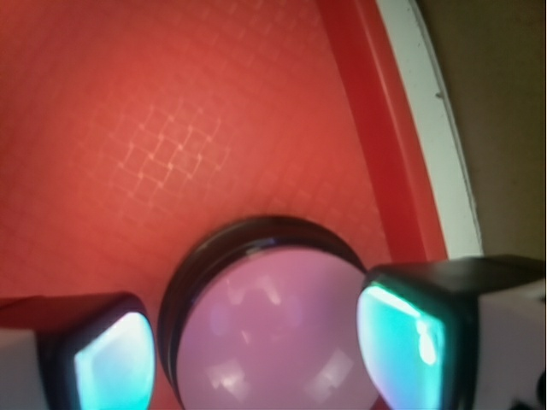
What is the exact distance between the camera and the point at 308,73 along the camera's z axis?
13.5 cm

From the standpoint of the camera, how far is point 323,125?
137 mm

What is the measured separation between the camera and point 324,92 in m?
0.14

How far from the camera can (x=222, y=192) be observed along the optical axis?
0.13 m

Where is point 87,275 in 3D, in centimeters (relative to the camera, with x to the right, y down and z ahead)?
(-7.5, 2.9, 11.9)

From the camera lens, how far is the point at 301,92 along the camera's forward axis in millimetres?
135

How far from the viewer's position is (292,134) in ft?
0.44

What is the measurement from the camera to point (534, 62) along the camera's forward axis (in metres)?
0.10

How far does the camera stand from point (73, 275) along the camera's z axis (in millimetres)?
118

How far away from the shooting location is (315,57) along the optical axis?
0.445ft
